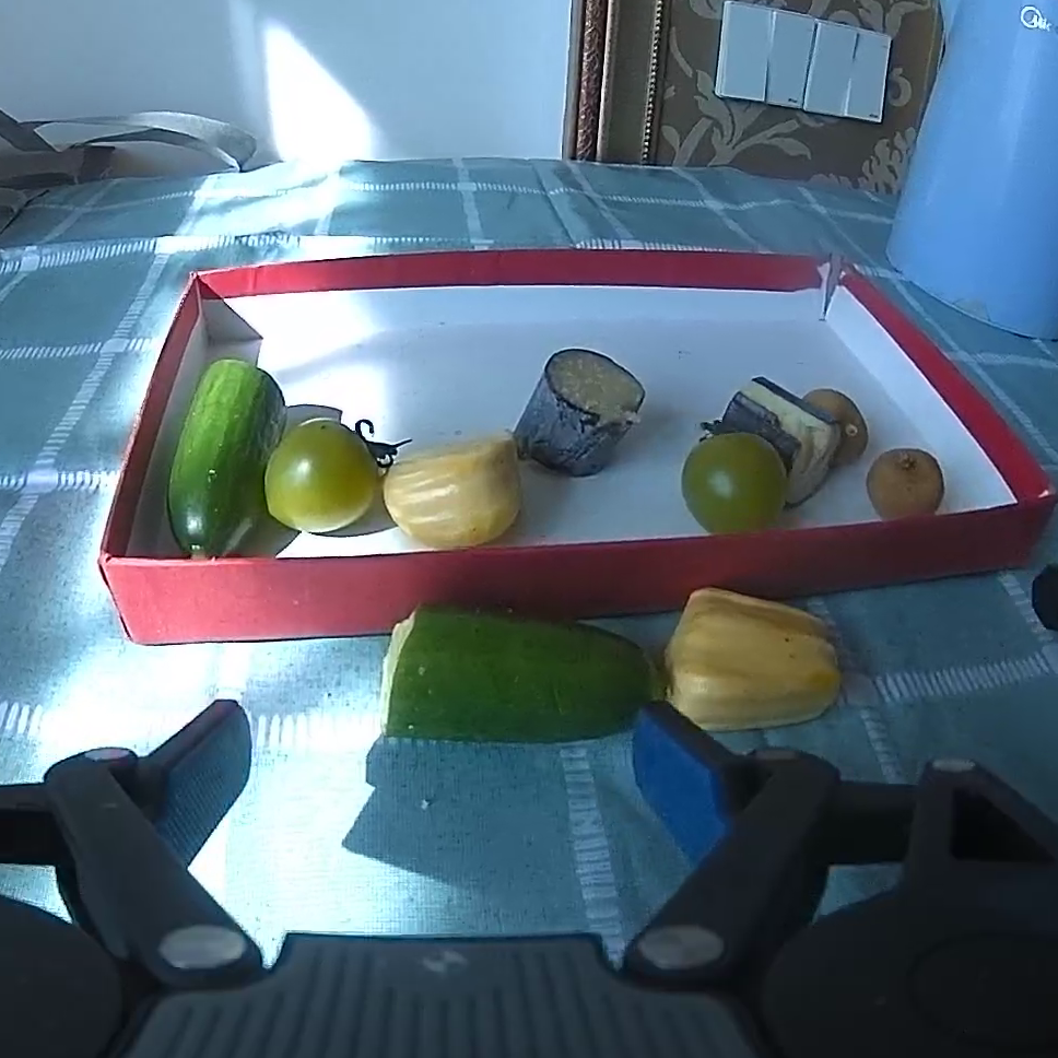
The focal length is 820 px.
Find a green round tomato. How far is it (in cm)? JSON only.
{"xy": [319, 475], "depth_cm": 23.8}
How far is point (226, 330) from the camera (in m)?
0.35
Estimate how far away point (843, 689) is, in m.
0.21
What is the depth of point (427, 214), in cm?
48.0
